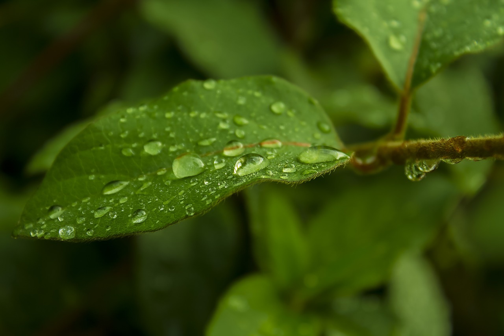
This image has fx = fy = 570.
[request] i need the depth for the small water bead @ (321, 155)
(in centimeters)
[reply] 8.9 cm
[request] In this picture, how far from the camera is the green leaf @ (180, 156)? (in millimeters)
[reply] 86 mm
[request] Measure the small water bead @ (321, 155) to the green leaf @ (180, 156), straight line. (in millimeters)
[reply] 22 mm
